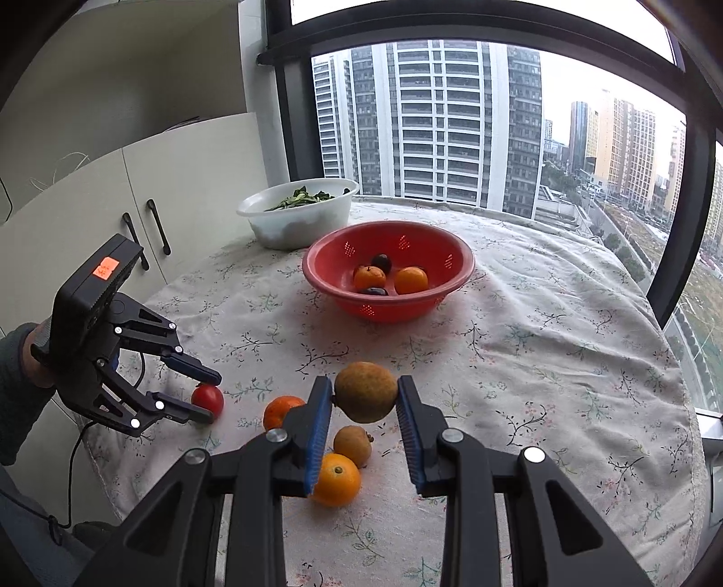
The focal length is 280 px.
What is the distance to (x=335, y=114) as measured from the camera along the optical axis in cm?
65.6

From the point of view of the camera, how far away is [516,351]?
247mm

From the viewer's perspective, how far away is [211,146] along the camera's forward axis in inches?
19.16

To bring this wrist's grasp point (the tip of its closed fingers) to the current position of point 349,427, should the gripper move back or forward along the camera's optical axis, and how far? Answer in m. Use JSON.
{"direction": "forward", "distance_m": 0.053}

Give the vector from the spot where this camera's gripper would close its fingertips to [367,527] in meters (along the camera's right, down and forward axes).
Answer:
(0.002, 0.101, 0.010)

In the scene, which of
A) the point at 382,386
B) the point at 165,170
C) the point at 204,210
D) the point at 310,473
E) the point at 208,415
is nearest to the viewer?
the point at 310,473

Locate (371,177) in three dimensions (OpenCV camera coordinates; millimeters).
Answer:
(26, -404, 760)

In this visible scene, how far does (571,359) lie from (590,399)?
5.3 centimetres

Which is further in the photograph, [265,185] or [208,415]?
[265,185]

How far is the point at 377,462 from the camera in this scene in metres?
0.177

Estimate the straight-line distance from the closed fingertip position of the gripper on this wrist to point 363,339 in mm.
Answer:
150

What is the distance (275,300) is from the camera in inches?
13.45

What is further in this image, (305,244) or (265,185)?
(265,185)

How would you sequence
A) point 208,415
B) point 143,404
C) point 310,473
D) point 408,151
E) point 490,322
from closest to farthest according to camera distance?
point 310,473
point 143,404
point 208,415
point 490,322
point 408,151

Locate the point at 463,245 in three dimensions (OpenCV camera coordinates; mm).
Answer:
(120, -81, 312)

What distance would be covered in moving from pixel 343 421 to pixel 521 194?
72.9cm

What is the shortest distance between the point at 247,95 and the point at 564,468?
0.908 meters

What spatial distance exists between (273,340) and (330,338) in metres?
0.063

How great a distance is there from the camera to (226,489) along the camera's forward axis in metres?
0.061

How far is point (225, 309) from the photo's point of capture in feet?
1.077

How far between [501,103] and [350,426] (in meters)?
0.760

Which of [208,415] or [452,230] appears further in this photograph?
[452,230]

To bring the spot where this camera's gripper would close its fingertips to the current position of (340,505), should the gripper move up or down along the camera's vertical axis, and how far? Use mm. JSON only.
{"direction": "down", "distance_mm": 84}

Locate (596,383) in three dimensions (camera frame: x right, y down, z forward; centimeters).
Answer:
(23.3, 7.0, 19.7)

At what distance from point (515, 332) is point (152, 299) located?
21.03 inches

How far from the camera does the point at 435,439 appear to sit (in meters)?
0.076

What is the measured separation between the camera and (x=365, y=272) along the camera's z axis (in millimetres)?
323
